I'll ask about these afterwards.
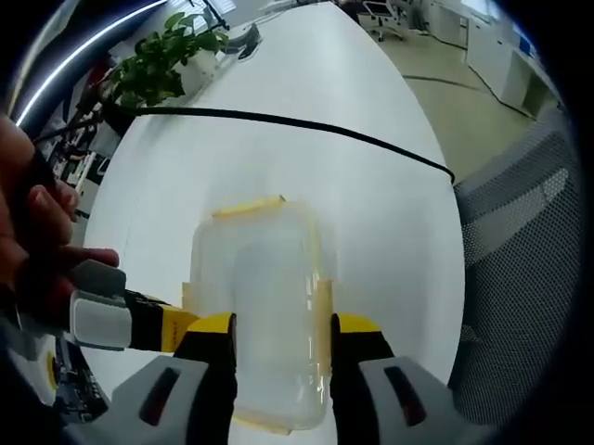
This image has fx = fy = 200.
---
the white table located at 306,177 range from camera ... 22.4 centimeters
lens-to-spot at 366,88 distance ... 24.6 centimeters
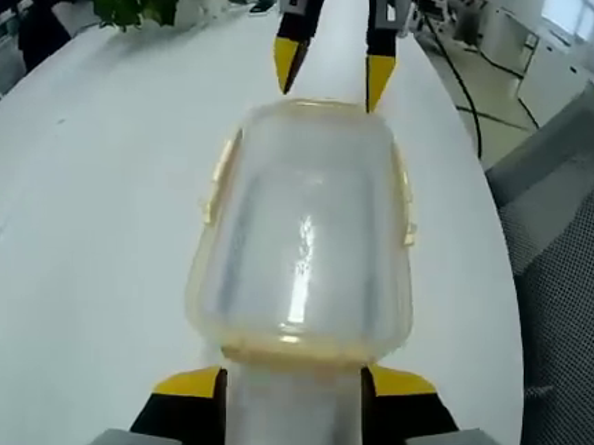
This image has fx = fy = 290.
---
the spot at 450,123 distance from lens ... 33.7 centimeters
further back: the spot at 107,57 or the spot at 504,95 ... The spot at 504,95
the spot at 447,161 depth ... 29.2 centimeters
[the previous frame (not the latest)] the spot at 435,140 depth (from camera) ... 18.5 centimeters
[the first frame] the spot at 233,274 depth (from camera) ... 21.3 centimeters
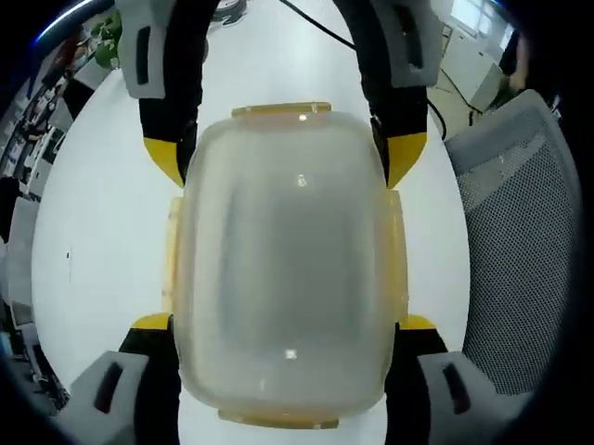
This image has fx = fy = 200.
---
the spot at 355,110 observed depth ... 18.5 centimeters
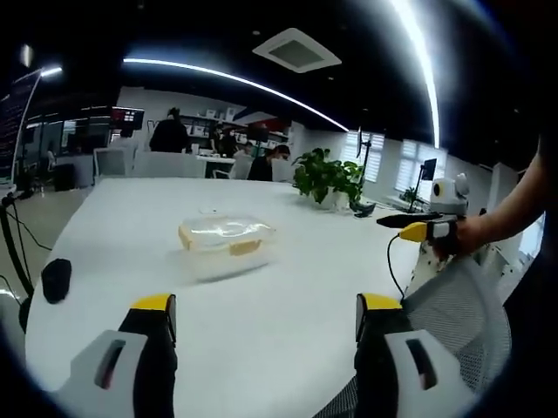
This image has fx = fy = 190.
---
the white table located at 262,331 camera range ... 20.8 centimeters
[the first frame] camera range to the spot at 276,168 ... 24.2 centimeters
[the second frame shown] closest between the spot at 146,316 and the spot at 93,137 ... The spot at 146,316
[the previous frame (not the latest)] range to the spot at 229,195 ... 14.8 centimeters
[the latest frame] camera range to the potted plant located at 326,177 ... 85.7 centimeters
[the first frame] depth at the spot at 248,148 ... 27.3 centimeters
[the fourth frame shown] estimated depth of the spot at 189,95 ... 431.3 centimeters
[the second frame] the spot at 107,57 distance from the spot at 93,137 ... 36.7 centimeters
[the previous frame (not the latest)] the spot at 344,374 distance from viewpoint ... 12.4 centimeters
